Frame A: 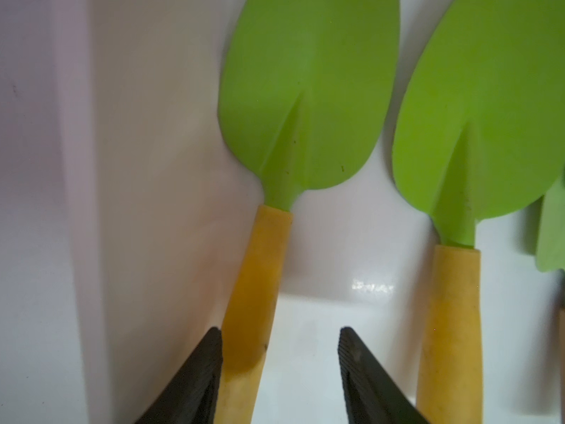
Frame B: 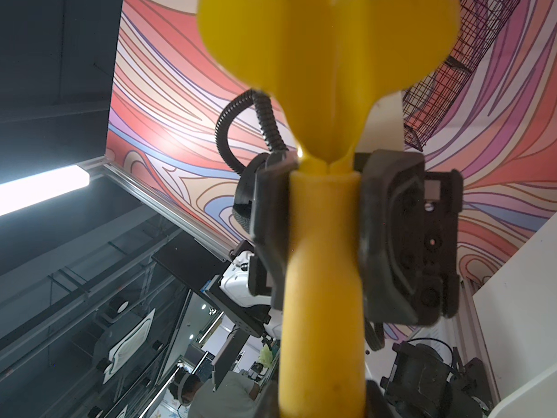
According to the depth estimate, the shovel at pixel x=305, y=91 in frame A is 10 cm from the camera.
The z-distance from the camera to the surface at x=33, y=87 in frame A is 11 cm.
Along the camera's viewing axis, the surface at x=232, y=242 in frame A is 12 cm out.
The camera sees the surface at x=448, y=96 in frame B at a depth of 54 cm.
